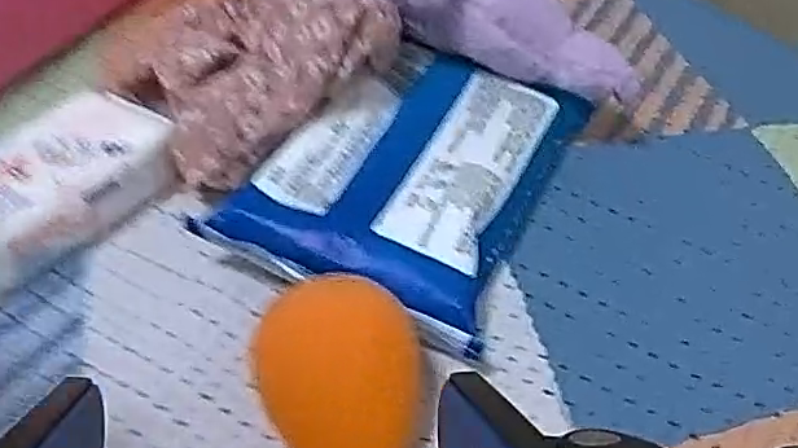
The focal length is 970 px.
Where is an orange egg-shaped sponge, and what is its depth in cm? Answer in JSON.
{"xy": [340, 383], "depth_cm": 21.0}
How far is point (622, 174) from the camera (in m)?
0.311
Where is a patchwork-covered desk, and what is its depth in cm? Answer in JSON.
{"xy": [774, 251], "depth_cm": 28.0}
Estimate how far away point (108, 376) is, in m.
0.250
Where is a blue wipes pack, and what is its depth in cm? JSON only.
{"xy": [398, 174], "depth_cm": 27.4}
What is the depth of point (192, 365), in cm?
25.2
